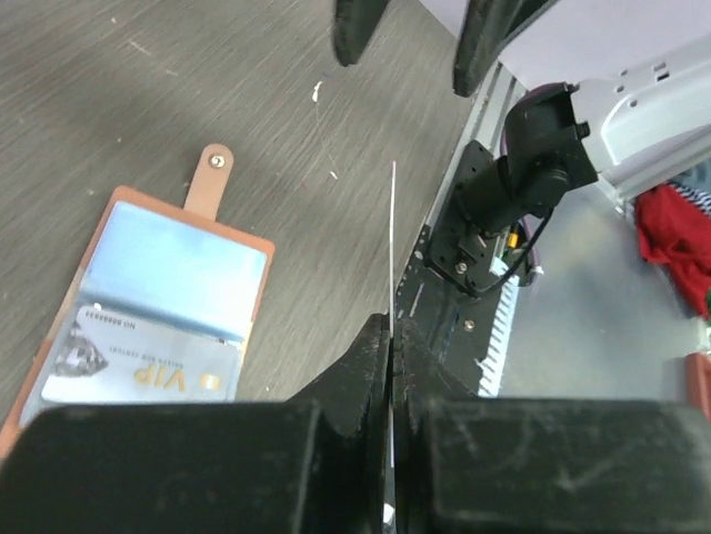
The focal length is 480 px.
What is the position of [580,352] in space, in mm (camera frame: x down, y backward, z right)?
(95, -512, 250)

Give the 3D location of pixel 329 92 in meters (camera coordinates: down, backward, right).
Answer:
(-0.164, -0.458, -0.024)

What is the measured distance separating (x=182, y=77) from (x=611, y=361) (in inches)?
20.75

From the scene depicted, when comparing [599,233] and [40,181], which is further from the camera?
[599,233]

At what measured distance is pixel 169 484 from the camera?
0.03 metres

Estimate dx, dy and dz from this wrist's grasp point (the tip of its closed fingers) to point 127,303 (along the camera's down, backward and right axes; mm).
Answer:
(2, -132, -138)

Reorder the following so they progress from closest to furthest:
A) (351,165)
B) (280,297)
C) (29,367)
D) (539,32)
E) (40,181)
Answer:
(29,367) < (40,181) < (280,297) < (351,165) < (539,32)

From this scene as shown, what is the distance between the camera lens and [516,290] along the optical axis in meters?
0.49

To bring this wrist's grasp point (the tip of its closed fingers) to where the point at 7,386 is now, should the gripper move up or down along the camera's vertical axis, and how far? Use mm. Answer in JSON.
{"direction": "down", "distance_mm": 40}

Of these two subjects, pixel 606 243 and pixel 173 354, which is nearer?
pixel 173 354

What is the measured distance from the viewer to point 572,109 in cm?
38.4

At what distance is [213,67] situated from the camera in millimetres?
396

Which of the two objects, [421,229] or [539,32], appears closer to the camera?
[421,229]

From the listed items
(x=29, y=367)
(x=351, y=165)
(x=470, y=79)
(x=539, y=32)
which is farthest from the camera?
(x=539, y=32)

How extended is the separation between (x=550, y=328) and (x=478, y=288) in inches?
4.62

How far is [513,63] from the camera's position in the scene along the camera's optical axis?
2.251ft

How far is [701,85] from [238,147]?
344 mm

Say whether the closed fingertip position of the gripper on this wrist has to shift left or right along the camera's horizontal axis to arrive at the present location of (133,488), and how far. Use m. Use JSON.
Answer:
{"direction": "left", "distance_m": 0.025}

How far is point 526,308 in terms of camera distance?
0.49m

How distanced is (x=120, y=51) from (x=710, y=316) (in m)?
0.86

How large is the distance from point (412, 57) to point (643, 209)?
1.480 ft

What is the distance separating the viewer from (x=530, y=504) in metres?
0.03

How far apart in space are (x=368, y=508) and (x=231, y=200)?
31.7 centimetres

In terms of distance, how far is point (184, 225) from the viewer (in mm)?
314

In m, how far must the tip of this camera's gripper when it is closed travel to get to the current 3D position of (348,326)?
0.22

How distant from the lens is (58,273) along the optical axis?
27.9 centimetres

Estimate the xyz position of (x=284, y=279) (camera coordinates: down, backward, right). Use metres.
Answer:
(0.009, -0.353, -0.050)
